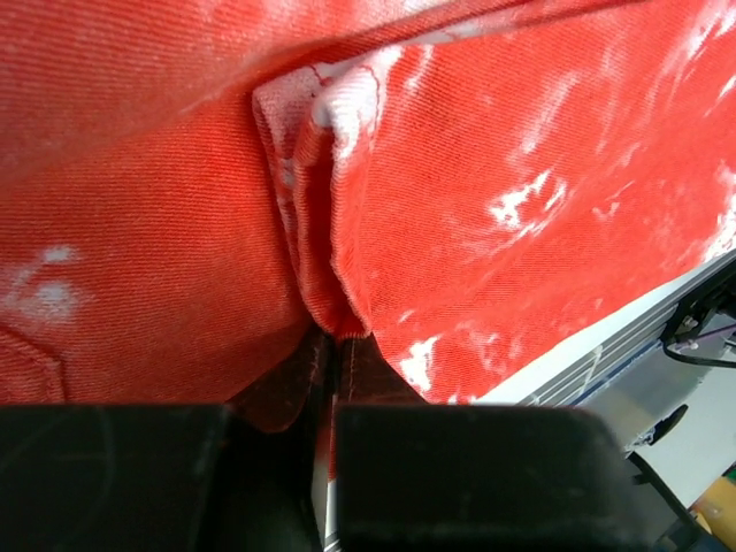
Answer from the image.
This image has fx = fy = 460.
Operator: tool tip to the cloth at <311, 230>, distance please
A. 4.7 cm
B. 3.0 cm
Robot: A
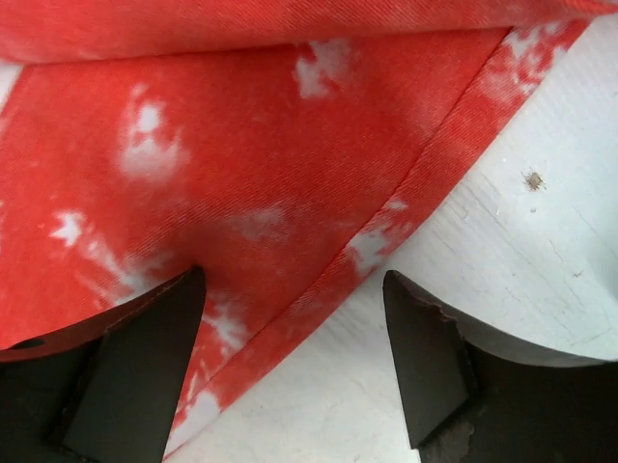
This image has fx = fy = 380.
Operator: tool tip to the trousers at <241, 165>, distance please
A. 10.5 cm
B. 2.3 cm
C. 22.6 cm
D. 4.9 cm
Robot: D
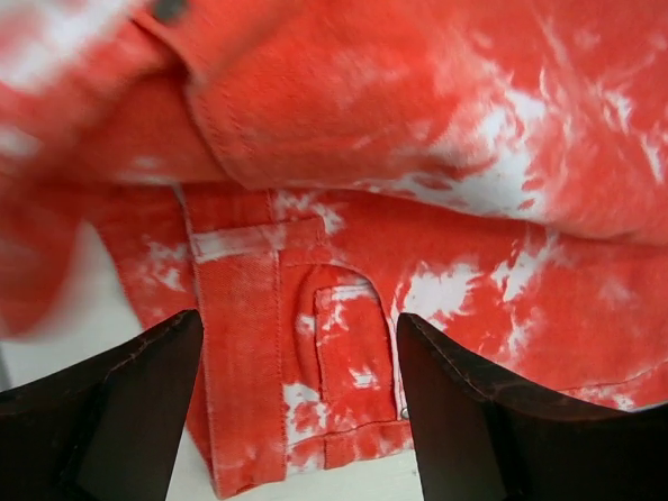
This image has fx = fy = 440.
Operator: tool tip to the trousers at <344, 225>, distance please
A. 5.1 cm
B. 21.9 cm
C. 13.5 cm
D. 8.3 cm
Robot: D
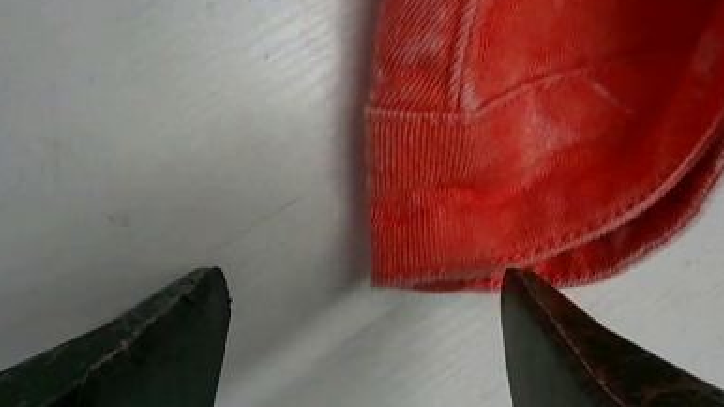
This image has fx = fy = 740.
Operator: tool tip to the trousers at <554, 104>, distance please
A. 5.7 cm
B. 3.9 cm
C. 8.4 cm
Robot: A
